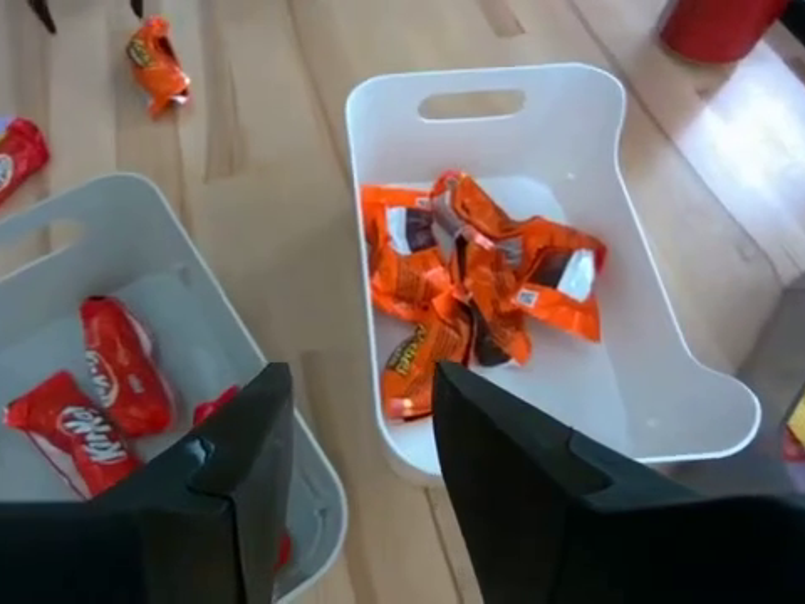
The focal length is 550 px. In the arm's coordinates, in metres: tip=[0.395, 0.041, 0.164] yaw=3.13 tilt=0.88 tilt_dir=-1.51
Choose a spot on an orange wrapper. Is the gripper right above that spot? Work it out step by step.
Orange wrapper: at (161, 76)
Going straight down, the gripper lands at: (375, 516)
Offset right in the picture ≈ -0.132 m
Offset up in the picture ≈ 0.273 m
Picture right, in the arm's axes = (cos(yaw), sin(yaw)) = (cos(3.13), sin(3.13)) = (-1.000, 0.012)
Picture up, in the arm's axes = (-sin(yaw), cos(yaw)) = (-0.012, -1.000)
Move = offset right * picture right + offset up * picture up = -0.132 * (-1.000, 0.012) + 0.273 * (-0.012, -1.000) = (0.129, -0.275) m
New position = tip + move = (0.395, 0.041) + (0.129, -0.275) = (0.524, -0.234) m
Distance to move = sqrt(0.129^2 + (-0.275)^2) = 0.304 m
Lined up (within 0.02 m)? 0.304 >= 0.02, so no
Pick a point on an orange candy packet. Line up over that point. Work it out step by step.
Orange candy packet: at (406, 267)
Going straight down, the gripper lands at: (375, 516)
Offset right in the picture ≈ 0.021 m
Offset up in the picture ≈ 0.114 m
Picture right, in the arm's axes = (cos(yaw), sin(yaw)) = (cos(3.13), sin(3.13)) = (-1.000, 0.012)
Picture up, in the arm's axes = (-sin(yaw), cos(yaw)) = (-0.012, -1.000)
Move = offset right * picture right + offset up * picture up = 0.021 * (-1.000, 0.012) + 0.114 * (-0.012, -1.000) = (-0.022, -0.114) m
New position = tip + move = (0.395, 0.041) + (-0.022, -0.114) = (0.373, -0.073) m
Distance to move = sqrt((-0.022)^2 + (-0.114)^2) = 0.116 m
Lined up before the move (within 0.02 m)? 0.116 >= 0.02, so no
